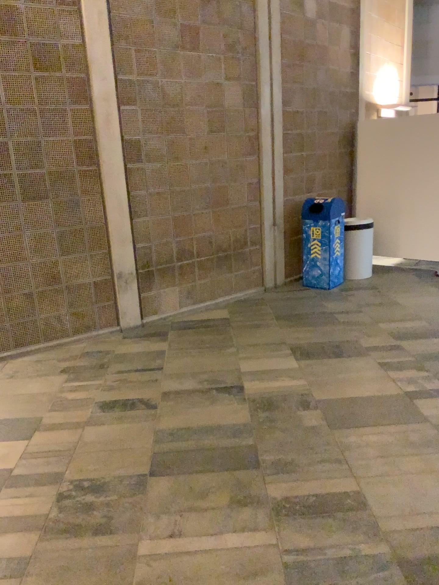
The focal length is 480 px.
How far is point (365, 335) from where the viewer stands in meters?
4.24

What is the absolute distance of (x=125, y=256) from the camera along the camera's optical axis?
4.61 metres

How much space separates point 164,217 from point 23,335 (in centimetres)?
174

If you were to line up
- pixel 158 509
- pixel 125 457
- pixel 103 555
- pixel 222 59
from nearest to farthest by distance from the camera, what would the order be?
pixel 103 555
pixel 158 509
pixel 125 457
pixel 222 59

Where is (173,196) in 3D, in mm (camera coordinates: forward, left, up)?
(4875, 450, 901)

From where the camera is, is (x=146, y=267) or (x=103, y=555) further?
(x=146, y=267)

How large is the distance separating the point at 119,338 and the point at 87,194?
1.35 m

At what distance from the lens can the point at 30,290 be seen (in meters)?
4.25

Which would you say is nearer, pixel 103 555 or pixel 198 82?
pixel 103 555

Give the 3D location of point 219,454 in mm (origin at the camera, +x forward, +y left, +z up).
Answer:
(2688, -6, -936)

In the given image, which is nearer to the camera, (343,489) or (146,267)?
(343,489)

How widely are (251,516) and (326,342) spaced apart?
2.16m

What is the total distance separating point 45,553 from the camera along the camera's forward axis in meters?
2.09

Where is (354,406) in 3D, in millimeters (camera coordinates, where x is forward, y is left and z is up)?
(3084, -865, -768)

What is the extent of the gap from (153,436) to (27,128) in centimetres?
271

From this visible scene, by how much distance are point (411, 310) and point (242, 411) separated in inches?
96.8

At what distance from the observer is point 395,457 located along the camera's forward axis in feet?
8.42

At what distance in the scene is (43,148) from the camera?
4.07 meters

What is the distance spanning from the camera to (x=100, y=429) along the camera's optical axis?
302 centimetres

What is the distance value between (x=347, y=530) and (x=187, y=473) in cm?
85

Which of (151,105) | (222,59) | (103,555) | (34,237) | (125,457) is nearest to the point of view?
(103,555)

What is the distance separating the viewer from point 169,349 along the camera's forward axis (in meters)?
4.22

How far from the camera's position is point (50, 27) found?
392 centimetres
